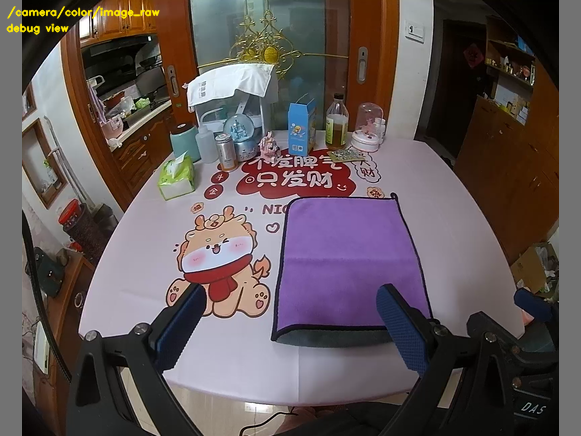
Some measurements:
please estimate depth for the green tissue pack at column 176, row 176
Approx. 51.1 cm.
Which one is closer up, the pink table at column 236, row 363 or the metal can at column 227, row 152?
The pink table.
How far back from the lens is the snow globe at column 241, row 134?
Approx. 60.1 cm.
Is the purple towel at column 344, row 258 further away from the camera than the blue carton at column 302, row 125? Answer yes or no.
No.
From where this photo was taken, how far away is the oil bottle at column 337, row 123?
Approx. 61.0 cm.
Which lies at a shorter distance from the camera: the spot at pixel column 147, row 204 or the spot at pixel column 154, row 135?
The spot at pixel column 147, row 204.
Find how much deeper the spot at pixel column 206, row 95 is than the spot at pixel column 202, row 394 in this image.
Approx. 34.3 cm.
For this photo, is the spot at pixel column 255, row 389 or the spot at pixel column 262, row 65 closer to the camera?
The spot at pixel column 255, row 389.
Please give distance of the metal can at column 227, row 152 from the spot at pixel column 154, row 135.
Approx. 146.5 cm.
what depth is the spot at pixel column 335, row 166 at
Approx. 61.6 cm.
